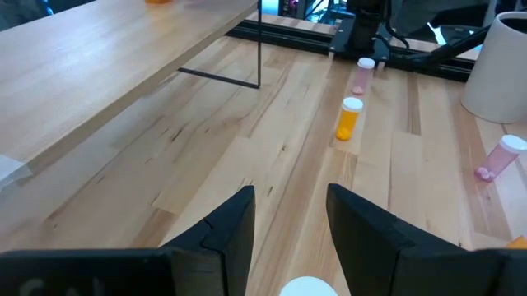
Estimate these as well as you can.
Distance from the jaw tips to the white cap seen at 352,104 along the approach axis?
Answer: 266mm
how far left or right do the fingers have to go to be in line with the white cap seen at 352,104
Answer: 106mm right
